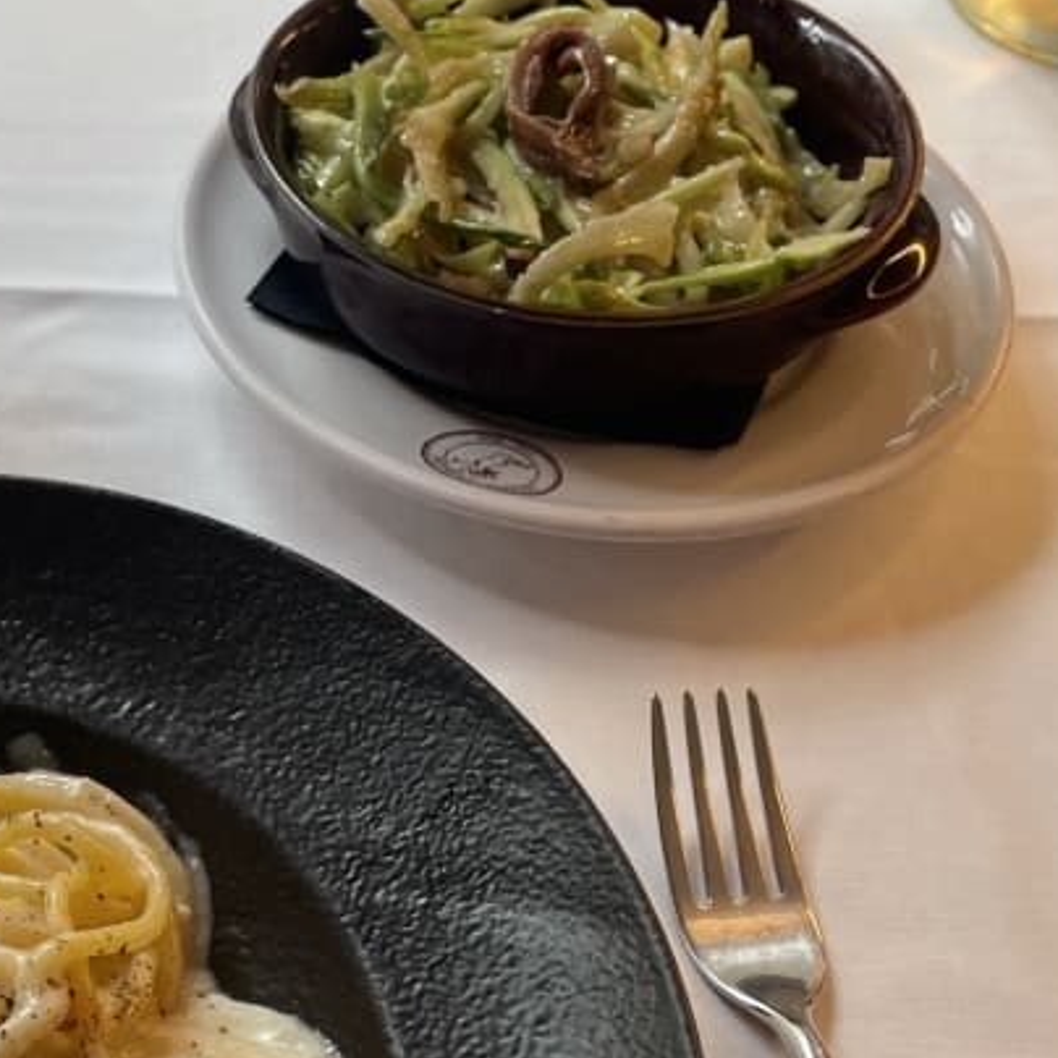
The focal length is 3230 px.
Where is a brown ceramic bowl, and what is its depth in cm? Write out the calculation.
Location: (590, 344)
Edge pixels: (278, 221), (936, 221)
Size in the image = 936 − 278 = 658 px
Real size ≈ 13.4 cm
Depth = focal length × real size / size in the image = 3230 × 13.4 / 658 = 65.8 cm
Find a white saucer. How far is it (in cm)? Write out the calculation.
Location: (621, 485)
Edge pixels: (210, 352), (972, 409)
Size in the image = √((972 − 210)² + (409 − 352)²) = 764 px
Real size ≈ 15.7 cm
Depth = focal length × real size / size in the image = 3230 × 15.7 / 764 = 66.4 cm
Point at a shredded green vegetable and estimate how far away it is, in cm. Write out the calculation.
Location: (564, 147)
Edge pixels: (286, 85), (868, 213)
Size in the image = √((868 − 286)² + (213 − 85)²) = 596 px
Real size ≈ 12.7 cm
Depth = focal length × real size / size in the image = 3230 × 12.7 / 596 = 68.8 cm
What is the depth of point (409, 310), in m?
0.648
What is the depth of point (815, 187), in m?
0.701
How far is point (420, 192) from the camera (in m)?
0.679
